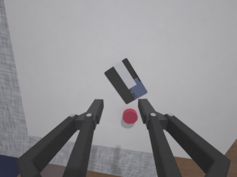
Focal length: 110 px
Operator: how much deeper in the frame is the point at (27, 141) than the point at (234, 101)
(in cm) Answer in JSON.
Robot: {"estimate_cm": 5.7}
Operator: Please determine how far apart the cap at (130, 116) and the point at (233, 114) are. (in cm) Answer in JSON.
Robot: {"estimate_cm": 23.5}
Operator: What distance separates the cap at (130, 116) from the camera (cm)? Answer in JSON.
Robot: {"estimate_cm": 23.2}
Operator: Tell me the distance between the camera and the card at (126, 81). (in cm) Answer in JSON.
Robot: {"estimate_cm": 21.6}
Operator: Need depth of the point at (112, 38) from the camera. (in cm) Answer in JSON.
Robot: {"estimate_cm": 18.9}
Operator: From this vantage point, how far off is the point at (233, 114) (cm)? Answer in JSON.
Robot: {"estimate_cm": 23.8}
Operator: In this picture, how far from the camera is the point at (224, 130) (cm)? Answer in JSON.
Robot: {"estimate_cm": 25.5}
